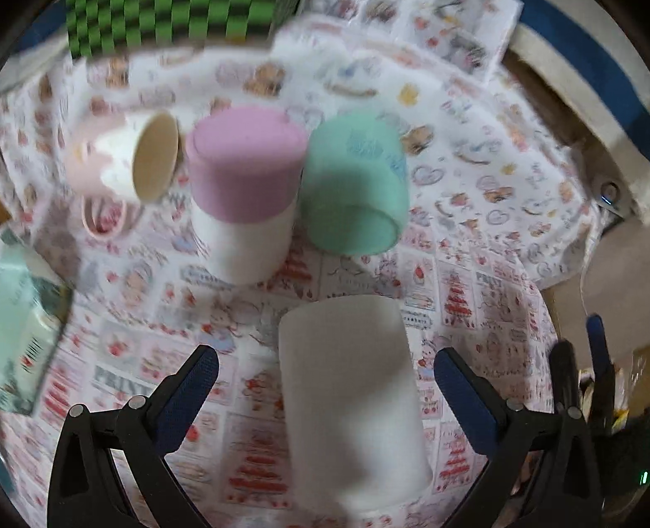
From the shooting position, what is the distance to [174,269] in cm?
17.7

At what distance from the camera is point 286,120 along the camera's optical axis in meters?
0.127

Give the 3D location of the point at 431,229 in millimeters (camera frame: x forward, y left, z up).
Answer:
(276, -123, 41)

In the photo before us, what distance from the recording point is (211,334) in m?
0.165

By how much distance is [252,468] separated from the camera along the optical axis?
128mm

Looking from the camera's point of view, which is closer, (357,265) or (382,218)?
(382,218)

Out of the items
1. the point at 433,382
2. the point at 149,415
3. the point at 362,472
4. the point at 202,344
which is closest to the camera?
the point at 149,415

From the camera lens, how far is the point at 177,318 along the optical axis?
0.162 m

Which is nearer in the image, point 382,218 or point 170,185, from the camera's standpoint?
point 382,218

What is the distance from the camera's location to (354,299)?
5.19 inches

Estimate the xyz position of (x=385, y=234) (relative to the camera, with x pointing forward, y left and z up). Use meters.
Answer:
(0.183, -0.044, 0.022)

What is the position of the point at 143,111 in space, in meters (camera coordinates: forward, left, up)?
(0.140, 0.146, 0.126)

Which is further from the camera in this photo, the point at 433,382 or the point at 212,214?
the point at 433,382

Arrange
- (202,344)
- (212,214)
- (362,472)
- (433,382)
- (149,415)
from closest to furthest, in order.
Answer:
(149,415)
(362,472)
(212,214)
(202,344)
(433,382)

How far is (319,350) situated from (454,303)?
179 mm

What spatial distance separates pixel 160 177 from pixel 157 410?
0.200m

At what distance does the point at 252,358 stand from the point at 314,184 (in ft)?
0.417

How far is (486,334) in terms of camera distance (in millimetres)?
234

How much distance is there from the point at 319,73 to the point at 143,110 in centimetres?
14.2

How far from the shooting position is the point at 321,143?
7.03 inches

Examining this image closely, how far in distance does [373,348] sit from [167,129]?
0.229m

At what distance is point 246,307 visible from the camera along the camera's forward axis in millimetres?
181

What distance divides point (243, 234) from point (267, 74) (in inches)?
4.86
